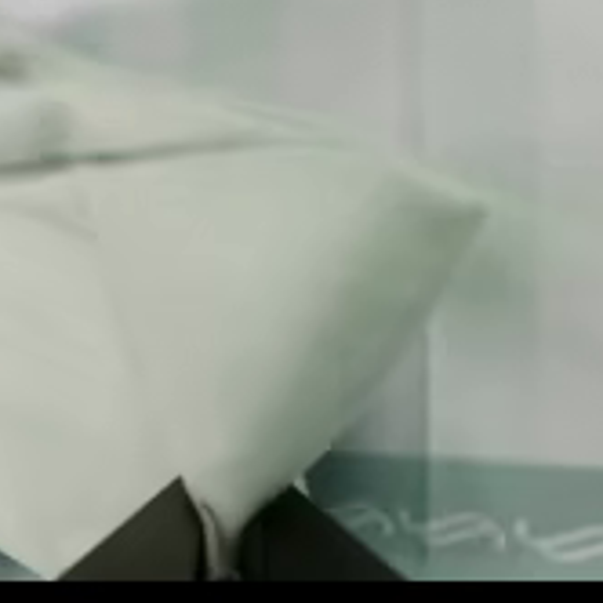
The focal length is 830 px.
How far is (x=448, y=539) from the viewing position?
0.751 ft

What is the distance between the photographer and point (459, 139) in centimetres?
22.2

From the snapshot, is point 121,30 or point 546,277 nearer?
point 546,277

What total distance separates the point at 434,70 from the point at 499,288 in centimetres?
6.0

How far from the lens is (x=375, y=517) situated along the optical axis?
24.2cm

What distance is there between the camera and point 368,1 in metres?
0.235

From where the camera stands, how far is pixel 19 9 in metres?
0.335

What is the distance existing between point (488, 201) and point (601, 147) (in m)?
0.030

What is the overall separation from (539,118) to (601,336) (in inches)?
2.14

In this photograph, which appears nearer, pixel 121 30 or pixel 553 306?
pixel 553 306

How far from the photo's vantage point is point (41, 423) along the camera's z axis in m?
0.290

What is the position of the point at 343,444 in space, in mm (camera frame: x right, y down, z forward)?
(12, 43, 249)

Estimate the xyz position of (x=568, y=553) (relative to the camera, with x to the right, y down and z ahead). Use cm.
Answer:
(6.5, 6.2, 21.1)

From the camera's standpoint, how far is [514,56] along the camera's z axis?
21.1 cm

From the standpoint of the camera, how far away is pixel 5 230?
0.311 meters

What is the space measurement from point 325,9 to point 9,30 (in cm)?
16.0

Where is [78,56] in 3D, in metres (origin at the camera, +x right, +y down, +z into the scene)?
(-0.085, -0.094, 0.314)

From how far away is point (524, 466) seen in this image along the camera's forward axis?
8.53 inches

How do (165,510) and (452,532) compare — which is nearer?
(165,510)

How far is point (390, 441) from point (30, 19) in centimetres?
22.4

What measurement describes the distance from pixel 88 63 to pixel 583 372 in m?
0.208
